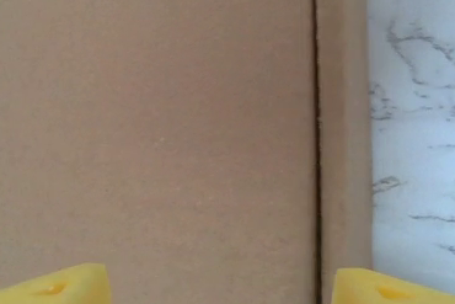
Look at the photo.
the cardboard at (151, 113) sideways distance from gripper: 1.0 inches to the left
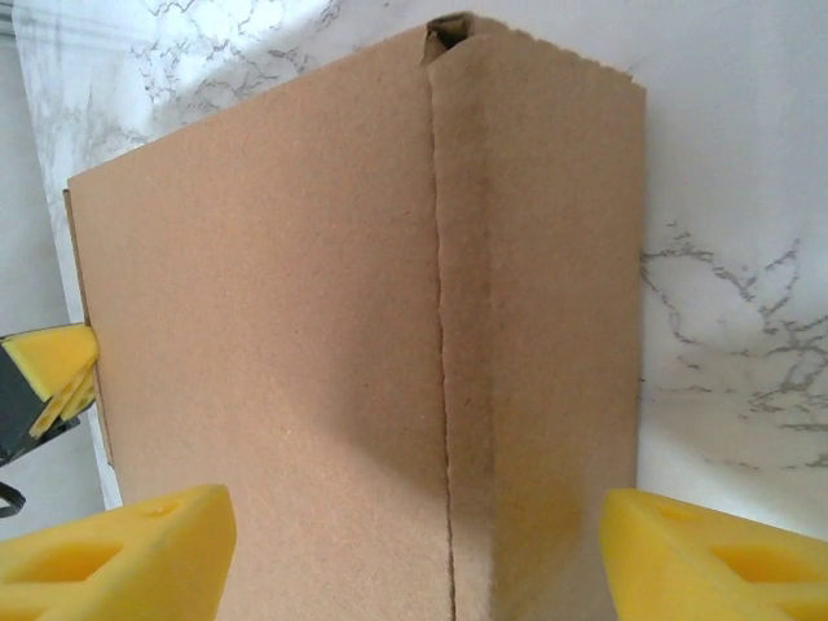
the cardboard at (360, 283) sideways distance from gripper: 0.4 inches to the left
